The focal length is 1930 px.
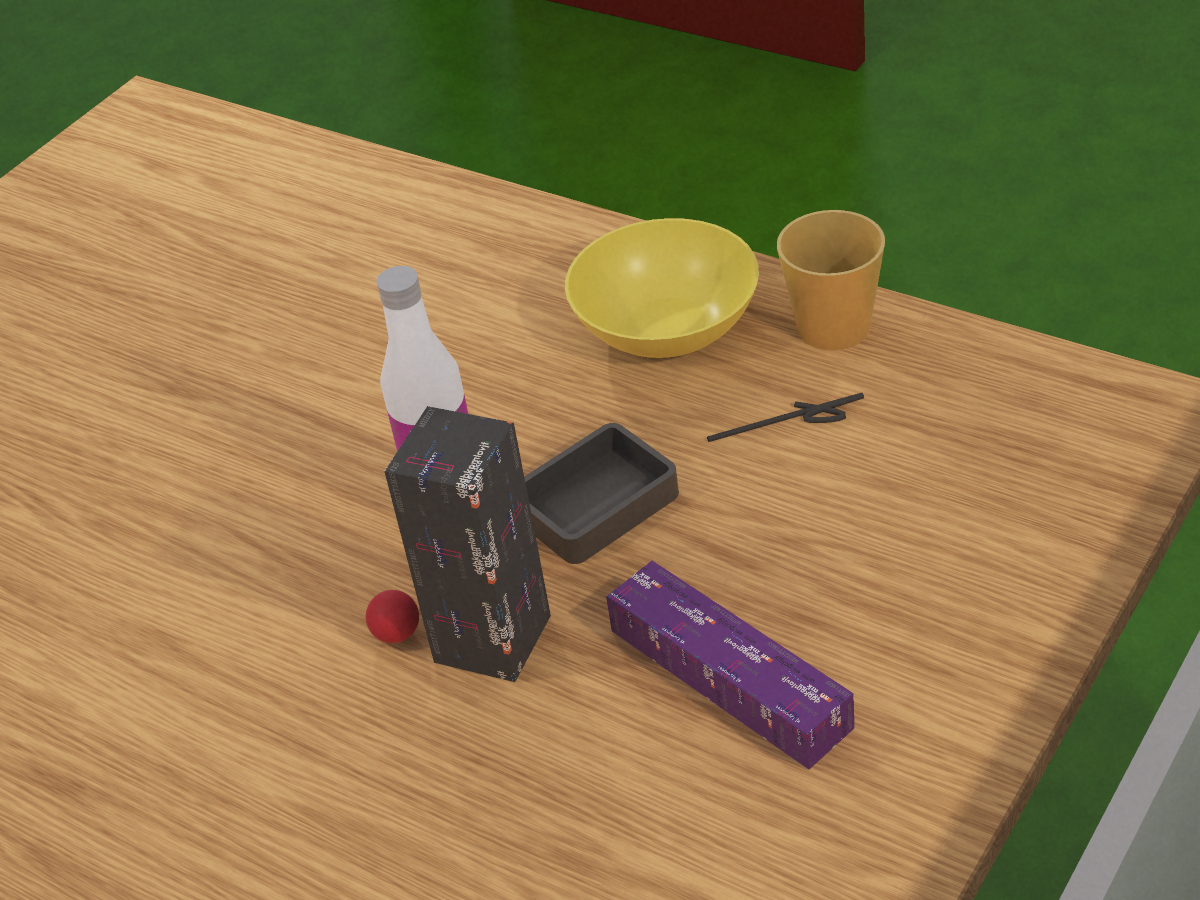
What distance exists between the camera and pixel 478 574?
52.36 inches

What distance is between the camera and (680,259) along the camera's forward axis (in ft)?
5.604

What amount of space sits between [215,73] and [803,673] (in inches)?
90.87

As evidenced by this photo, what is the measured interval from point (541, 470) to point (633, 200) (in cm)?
146.1

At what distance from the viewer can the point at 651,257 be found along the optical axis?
171.0cm

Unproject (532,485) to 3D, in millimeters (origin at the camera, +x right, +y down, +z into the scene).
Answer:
(-53, 28, 1525)

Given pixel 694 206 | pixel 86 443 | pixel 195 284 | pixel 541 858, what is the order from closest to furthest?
pixel 541 858 < pixel 86 443 < pixel 195 284 < pixel 694 206

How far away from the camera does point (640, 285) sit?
1.708 metres

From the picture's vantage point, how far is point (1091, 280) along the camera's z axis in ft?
8.761

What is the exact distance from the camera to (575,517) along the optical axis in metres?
1.516

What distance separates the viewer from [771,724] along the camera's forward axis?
1.320 meters

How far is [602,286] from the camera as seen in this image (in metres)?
1.693

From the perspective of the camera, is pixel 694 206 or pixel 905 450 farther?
pixel 694 206

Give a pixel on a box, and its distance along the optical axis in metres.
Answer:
(732, 664), 1.341 metres

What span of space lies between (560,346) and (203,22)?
203.5 centimetres

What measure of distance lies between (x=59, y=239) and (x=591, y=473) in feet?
2.148

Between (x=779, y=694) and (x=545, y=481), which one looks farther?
(x=545, y=481)

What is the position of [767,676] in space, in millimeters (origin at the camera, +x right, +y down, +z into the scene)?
(115, 156, 1330)
